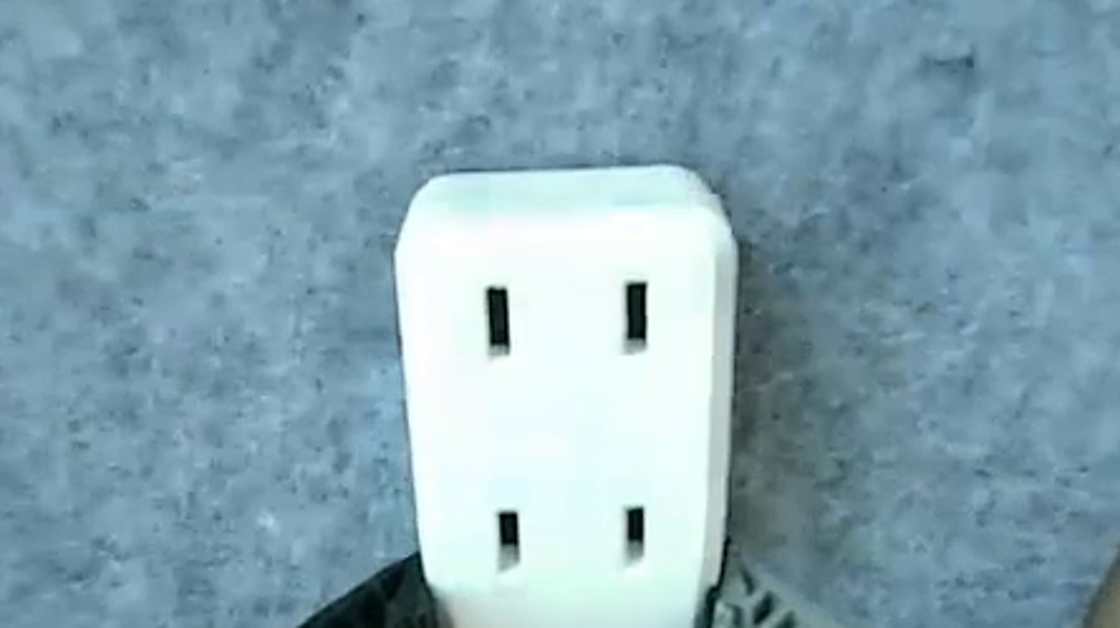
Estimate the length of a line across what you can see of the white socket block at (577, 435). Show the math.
True span ≈ 3.2 cm
Opposite edges: (413, 441), (728, 430)
Span in pixels = √((728 − 413)² + (441 − 430)²) = 315 px
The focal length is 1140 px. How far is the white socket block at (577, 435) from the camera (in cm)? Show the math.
Depth = focal length × true span ÷ span in pixels = 1140 × 3.2 ÷ 315 = 11.6 cm
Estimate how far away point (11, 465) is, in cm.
13.4
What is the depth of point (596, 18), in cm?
11.3
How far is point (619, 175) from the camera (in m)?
0.11
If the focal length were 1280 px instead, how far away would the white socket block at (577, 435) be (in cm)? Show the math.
Depth = focal length × true span ÷ span in pixels = 1280 × 3.2 ÷ 315 = 13.0 cm
